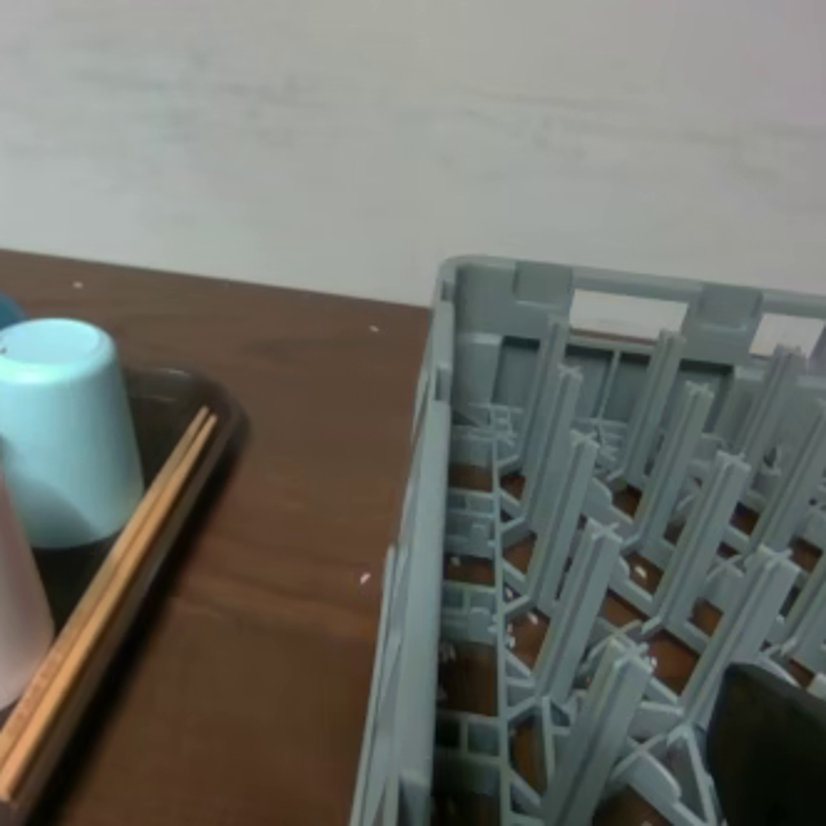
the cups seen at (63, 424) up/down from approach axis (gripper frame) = down by 5.9 centimetres
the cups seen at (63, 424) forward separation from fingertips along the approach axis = 23.2 centimetres
